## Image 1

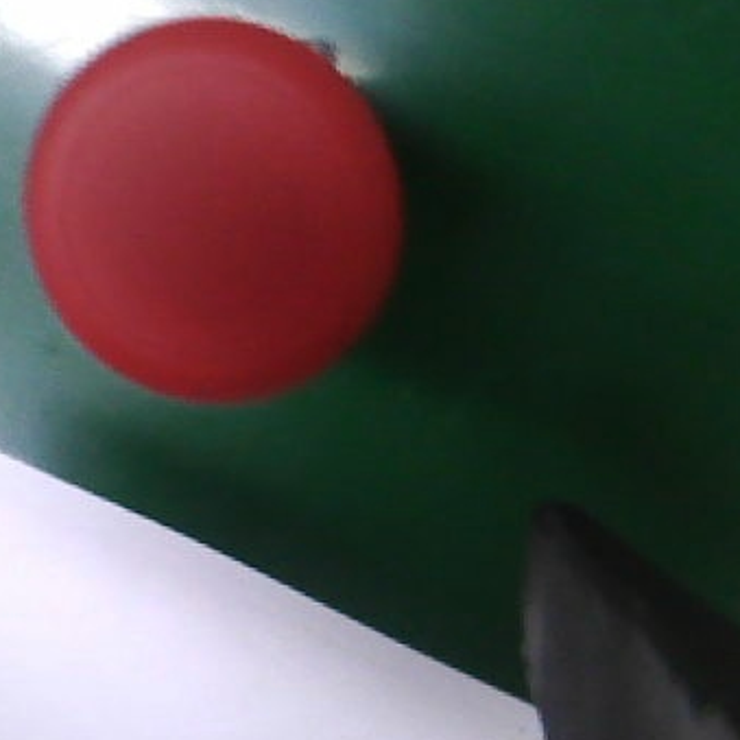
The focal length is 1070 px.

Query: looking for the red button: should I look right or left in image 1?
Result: left
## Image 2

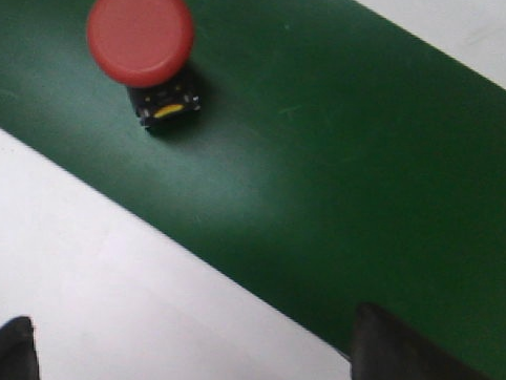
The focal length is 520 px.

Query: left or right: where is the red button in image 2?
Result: left
